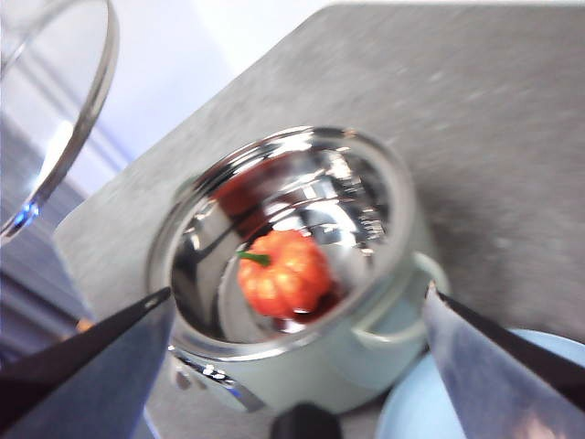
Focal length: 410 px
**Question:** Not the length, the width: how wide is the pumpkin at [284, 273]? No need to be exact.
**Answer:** 3 inches

